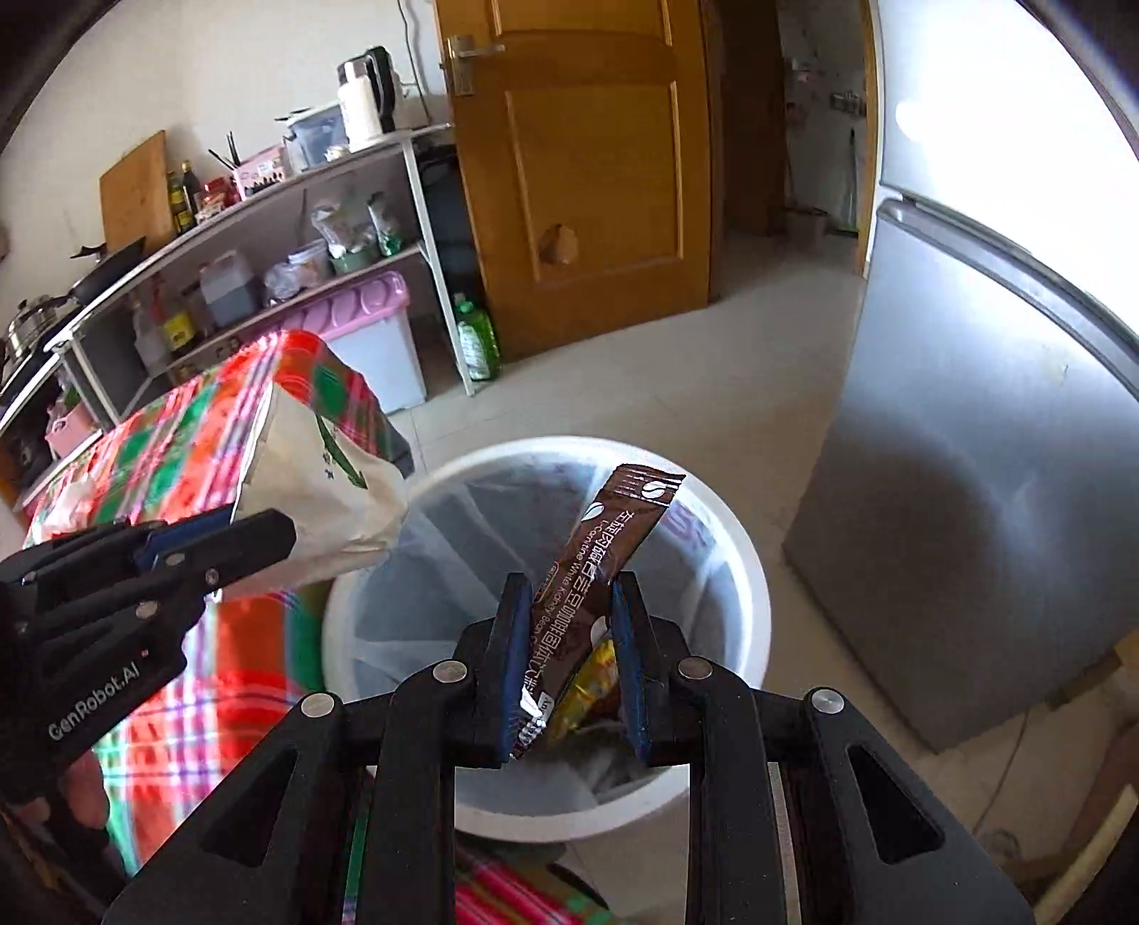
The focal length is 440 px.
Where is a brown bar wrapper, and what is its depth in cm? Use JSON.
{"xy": [631, 502], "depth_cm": 12.7}
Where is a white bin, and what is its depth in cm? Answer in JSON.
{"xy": [496, 511], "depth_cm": 31.6}
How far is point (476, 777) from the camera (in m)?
0.190
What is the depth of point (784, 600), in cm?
67.4
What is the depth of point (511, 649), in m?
0.089
